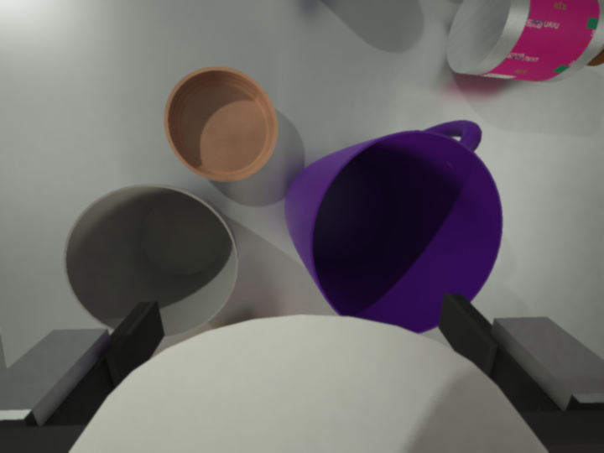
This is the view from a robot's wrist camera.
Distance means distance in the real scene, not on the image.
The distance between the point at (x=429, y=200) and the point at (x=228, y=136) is 15.6 cm.
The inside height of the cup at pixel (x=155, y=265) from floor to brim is 7.5 cm.
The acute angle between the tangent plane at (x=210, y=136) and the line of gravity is 90°.
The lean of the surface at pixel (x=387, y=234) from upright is 4°.
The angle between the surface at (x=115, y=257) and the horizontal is 79°.
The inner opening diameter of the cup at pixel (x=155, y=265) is 8.7 cm.
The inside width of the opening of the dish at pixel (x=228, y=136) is 7.4 cm.
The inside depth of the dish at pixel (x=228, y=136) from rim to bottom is 1.7 cm.
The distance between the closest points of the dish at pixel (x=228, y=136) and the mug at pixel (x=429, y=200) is 2.5 cm.
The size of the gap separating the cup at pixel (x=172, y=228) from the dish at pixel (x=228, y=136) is 1.4 cm.
